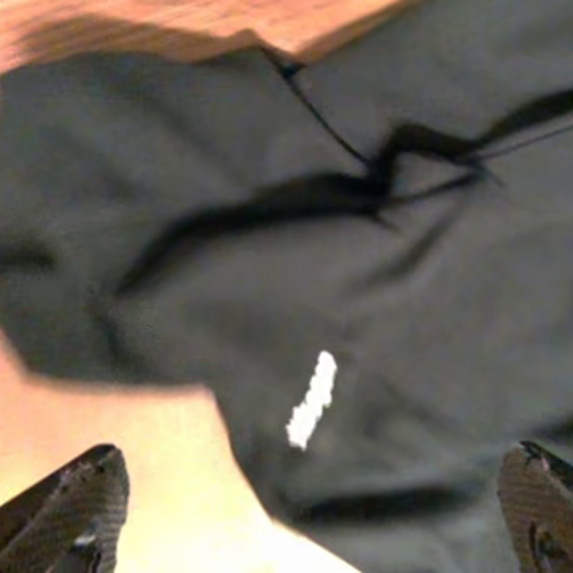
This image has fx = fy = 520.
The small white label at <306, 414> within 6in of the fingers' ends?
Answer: nope
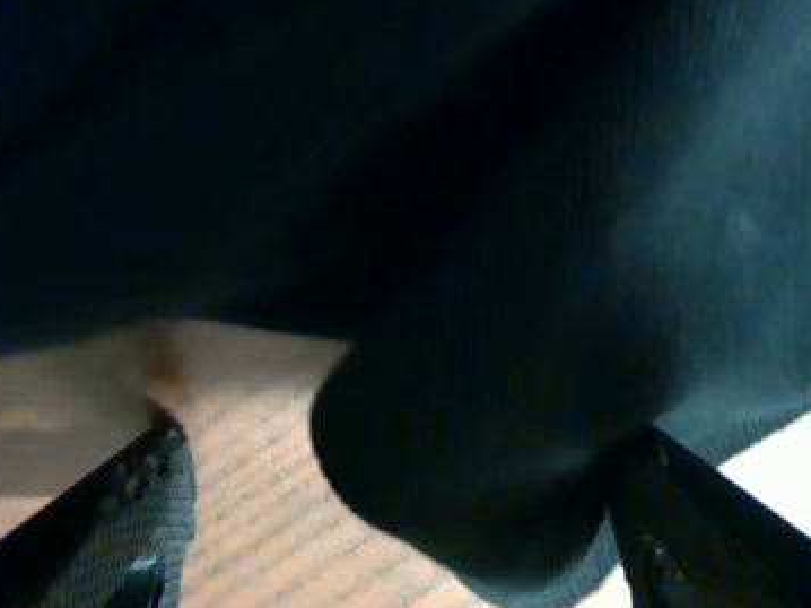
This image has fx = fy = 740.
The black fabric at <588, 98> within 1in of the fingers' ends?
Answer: nope
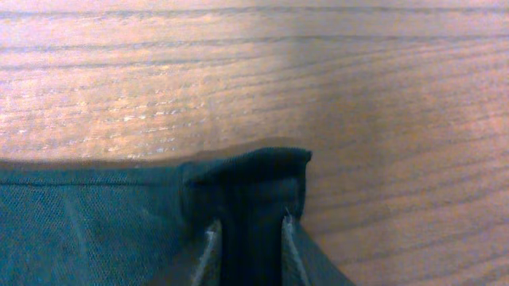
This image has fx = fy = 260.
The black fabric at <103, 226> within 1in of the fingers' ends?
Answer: nope
